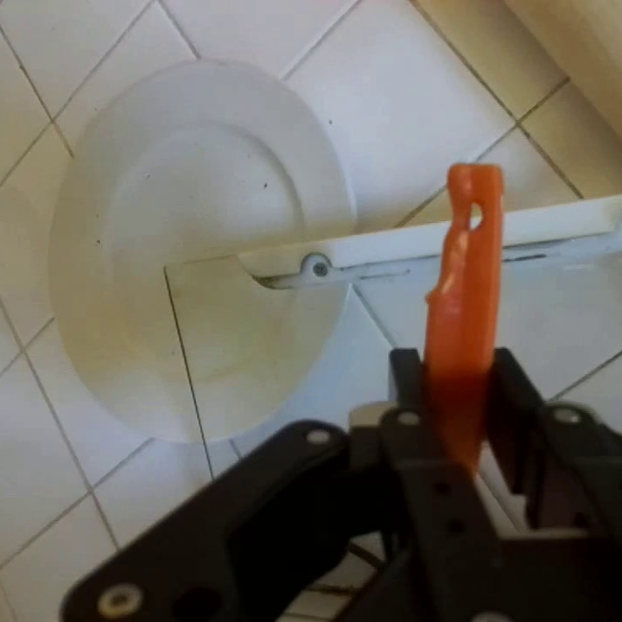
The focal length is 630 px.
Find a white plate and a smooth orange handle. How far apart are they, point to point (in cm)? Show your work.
White plate: pixel (206, 178), depth ~ 36.5 cm
Smooth orange handle: pixel (463, 299), depth ~ 16.0 cm
Offset across the image ~ 13.1 cm
Depth offset = 36.5 - 16.0 = 20.5 cm
Straight-line distance = sqrt(offset across the image**2 + depth offset**2) = sqrt(13.1**2 + 20.5**2) = 24.3 cm
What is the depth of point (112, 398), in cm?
37.6
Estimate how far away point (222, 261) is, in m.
0.279
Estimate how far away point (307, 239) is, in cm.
32.8
